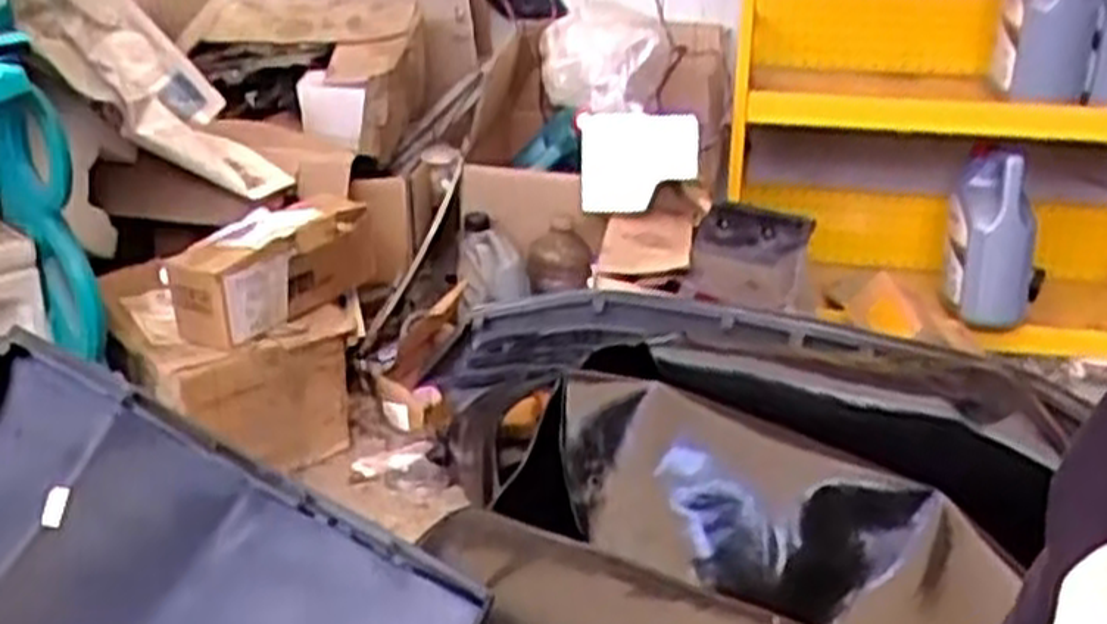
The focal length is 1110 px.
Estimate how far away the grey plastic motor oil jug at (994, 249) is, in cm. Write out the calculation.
Opposite edges: (997, 147), (983, 329)
Real size: about 29.0 cm
Apparent size = sqrt((997 - 983)^2 + (329 - 147)^2) = 183 px
Distance = focal length * real size / apparent size = 1110 * 29.0 / 183 = 175.9 cm
